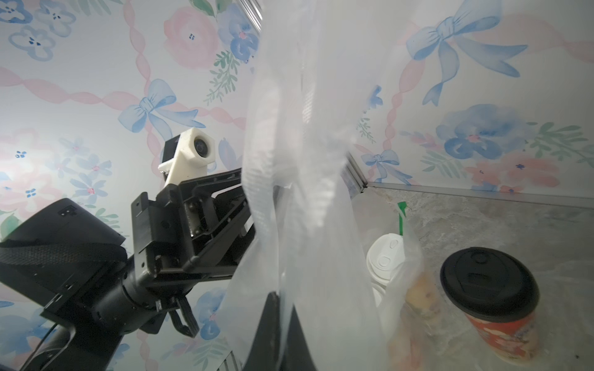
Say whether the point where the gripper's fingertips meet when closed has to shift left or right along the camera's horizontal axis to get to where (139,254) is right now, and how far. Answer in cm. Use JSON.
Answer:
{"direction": "left", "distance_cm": 9.6}

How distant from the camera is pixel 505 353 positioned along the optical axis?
0.965ft

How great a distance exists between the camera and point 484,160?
48.6 centimetres

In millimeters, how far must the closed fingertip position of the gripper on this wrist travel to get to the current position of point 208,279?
91

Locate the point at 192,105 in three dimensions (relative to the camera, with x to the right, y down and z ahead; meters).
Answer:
(-0.247, -0.201, 0.562)

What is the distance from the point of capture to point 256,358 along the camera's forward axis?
60mm

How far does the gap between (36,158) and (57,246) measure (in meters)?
0.443

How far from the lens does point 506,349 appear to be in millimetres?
283

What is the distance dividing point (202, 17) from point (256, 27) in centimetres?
15.5

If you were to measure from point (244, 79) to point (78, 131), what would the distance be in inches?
16.43

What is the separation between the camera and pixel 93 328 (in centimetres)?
18.1

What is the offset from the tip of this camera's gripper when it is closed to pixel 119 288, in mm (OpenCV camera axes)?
(-136, 28, 76)

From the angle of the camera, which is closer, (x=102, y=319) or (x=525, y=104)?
(x=102, y=319)

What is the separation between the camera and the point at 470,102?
43.0 centimetres

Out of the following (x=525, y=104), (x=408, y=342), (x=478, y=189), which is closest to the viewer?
(x=408, y=342)

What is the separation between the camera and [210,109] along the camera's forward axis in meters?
0.586

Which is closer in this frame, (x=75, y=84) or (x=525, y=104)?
(x=525, y=104)

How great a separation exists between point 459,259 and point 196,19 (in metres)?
0.743

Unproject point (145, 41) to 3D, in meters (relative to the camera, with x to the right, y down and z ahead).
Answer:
(-0.333, -0.325, 0.501)

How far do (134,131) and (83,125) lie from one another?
92 mm

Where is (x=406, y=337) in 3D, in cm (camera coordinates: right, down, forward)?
(19.2, 22.1, 32.4)

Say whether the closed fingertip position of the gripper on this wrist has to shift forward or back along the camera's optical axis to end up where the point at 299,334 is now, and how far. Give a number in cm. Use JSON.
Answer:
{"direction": "back", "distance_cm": 2.7}

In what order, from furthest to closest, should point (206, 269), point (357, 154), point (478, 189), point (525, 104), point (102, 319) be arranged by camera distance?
point (357, 154), point (478, 189), point (525, 104), point (102, 319), point (206, 269)

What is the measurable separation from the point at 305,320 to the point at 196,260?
7.8 centimetres

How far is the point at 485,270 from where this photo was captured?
260 mm

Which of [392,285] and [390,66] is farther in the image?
[390,66]

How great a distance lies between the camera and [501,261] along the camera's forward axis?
257 mm
